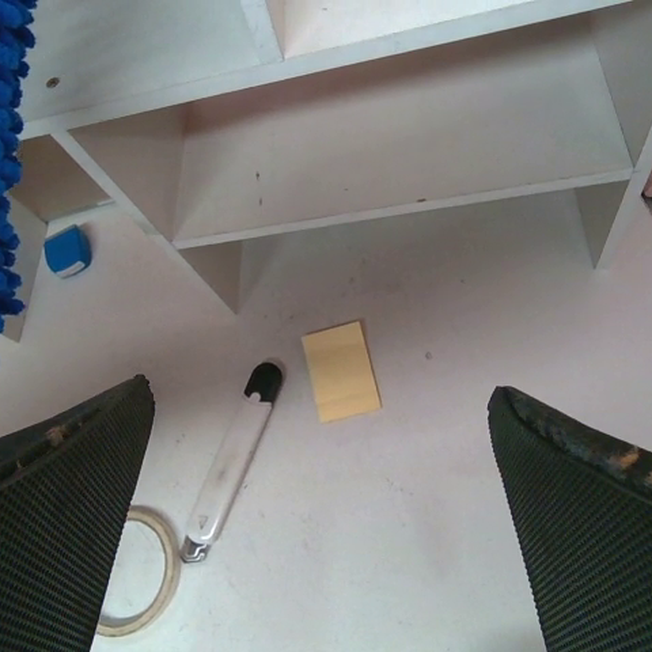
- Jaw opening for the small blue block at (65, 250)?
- About 0.046m
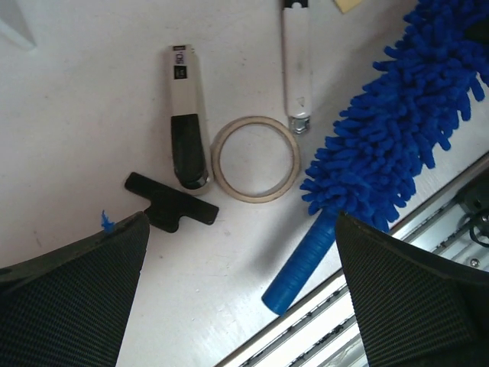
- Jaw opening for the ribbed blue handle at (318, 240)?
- About 0.022m
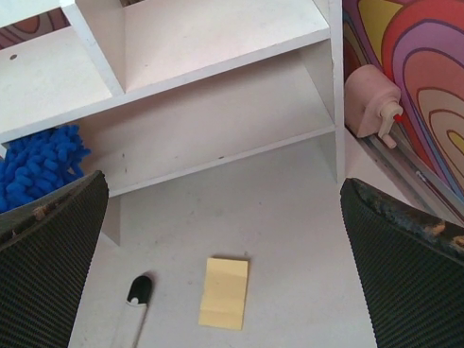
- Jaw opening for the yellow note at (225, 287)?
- About 0.049m
